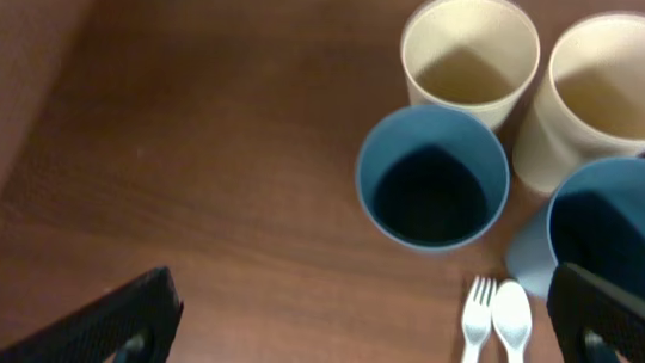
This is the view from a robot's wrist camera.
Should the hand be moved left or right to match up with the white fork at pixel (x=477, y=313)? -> Right.
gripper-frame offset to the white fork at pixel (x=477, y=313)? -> Right by 99 mm, down by 215 mm, forward by 177 mm.
